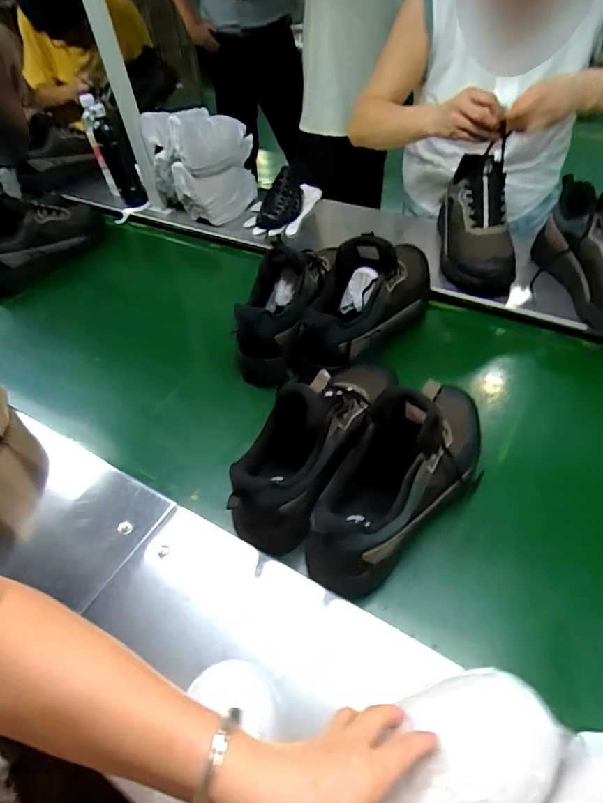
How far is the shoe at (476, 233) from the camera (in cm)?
82.4
